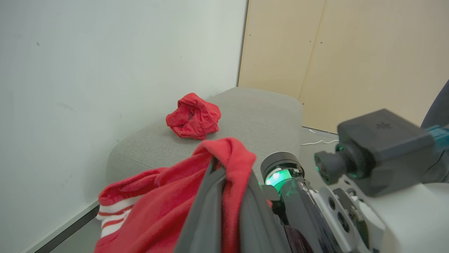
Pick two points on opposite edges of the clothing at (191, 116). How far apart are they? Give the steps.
True size ≈ 13.0 cm
Opposite edges: (177, 106), (212, 132)
Apparent size = √((212 − 177)² + (132 − 106)²) = 44 px
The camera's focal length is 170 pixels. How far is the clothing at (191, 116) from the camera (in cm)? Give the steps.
Distance from the camera = focal length × true size / apparent size = 170 × 13.0 / 44 = 50.2 cm
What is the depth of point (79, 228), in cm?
60.0
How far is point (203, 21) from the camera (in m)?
0.976
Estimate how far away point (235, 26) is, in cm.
139.5
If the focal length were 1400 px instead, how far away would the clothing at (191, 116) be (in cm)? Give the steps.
Distance from the camera = focal length × true size / apparent size = 1400 × 13.0 / 44 = 413.6 cm
